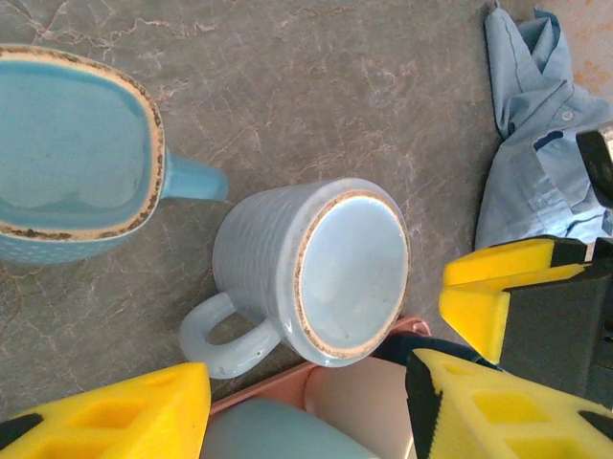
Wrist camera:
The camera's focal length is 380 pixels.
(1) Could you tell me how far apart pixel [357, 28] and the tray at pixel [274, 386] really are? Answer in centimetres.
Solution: about 29.0 cm
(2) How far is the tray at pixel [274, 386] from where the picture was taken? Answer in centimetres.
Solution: about 27.1 cm
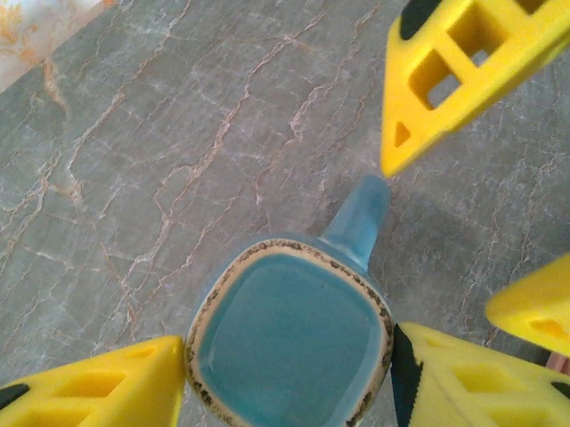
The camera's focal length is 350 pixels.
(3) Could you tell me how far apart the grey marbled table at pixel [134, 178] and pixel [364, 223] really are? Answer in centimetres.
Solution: about 14.9 cm
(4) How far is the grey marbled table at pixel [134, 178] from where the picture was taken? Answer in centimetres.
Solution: about 20.9 cm
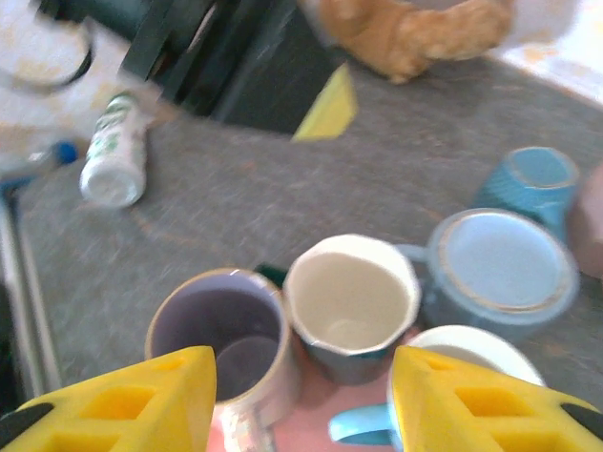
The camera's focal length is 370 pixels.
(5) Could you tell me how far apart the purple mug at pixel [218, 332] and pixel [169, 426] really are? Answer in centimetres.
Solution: about 24.2 cm
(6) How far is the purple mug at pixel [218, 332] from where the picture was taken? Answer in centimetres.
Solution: about 29.6 cm
